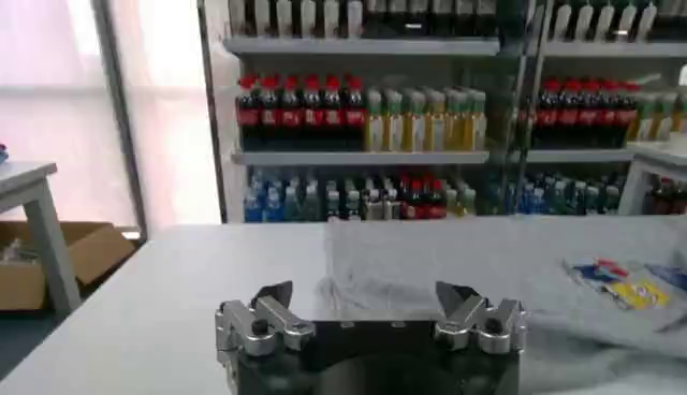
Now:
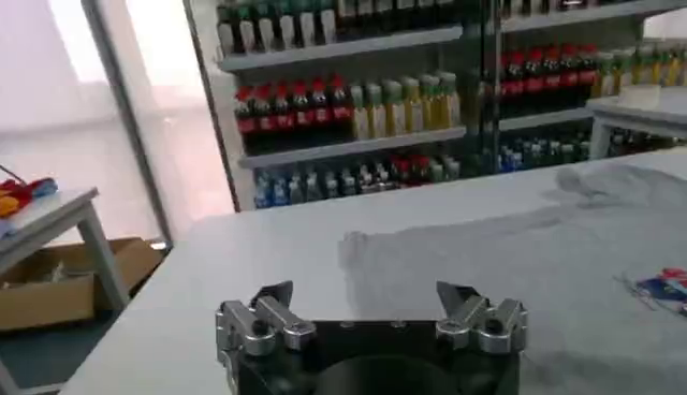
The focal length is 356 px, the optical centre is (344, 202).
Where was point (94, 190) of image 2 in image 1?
[52, 166]
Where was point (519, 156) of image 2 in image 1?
[540, 192]
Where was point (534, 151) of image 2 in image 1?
[557, 189]
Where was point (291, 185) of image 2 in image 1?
[288, 190]
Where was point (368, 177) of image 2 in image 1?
[374, 193]
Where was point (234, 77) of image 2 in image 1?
[240, 61]
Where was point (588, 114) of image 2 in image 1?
[623, 157]
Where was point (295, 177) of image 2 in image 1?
[294, 182]
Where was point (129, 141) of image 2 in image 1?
[114, 116]
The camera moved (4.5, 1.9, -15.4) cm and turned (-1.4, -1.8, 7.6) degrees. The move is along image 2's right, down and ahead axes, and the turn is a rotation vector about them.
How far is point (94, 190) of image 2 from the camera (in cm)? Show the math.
Same point in image 1: (52, 166)
Lens distortion: small
Without the rotation = (52, 166) rotated by (1.4, 1.8, -7.6) degrees = (67, 196)
Parallax in x = 67 - 94 = -27 px
Pixels from centre = 67 - 344 = -277 px
Depth = (focal length × move right - pixels from centre × move ahead) / parallax = (356 × 4.5 - (-277) × (-15.4)) / (-27) = (1602 - 4265.8) / (-27) = -2663.8 / (-27) = 98.7 cm
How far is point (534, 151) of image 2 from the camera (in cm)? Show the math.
Same point in image 1: (557, 189)
Lens distortion: small
Without the rotation = (557, 189) rotated by (1.4, 1.8, -7.6) degrees = (569, 151)
Parallax in x = 569 - 534 = 35 px
Pixels from centre = 569 - 344 = 225 px
Depth = (focal length × move right - pixels from centre × move ahead) / parallax = (356 × 4.5 - 225 × (-15.4)) / 35 = (1602 - (-3465)) / 35 = 5067 / 35 = 144.8 cm
